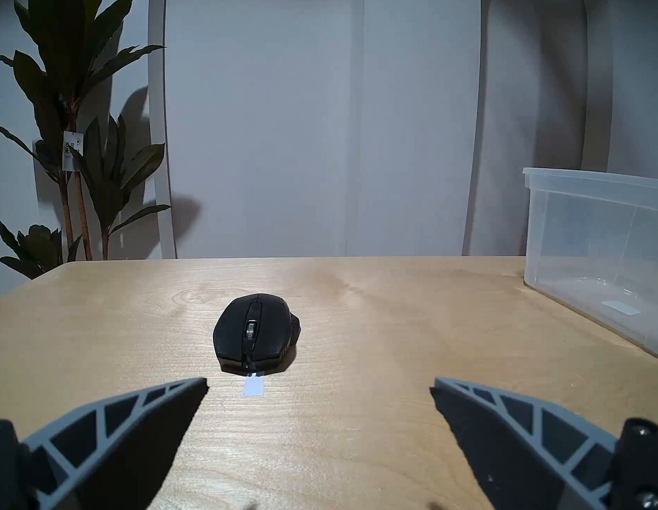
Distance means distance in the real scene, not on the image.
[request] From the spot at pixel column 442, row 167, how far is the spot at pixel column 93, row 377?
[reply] That's roughly 1.461 metres.
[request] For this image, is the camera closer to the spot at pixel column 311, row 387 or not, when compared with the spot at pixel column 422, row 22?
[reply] yes
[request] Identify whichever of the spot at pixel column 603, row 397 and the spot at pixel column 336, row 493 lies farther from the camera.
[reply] The farther one is the spot at pixel column 603, row 397.
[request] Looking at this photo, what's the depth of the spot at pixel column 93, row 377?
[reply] Around 0.233 metres.
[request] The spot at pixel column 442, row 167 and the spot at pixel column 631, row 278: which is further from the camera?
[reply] The spot at pixel column 442, row 167, I'd say.
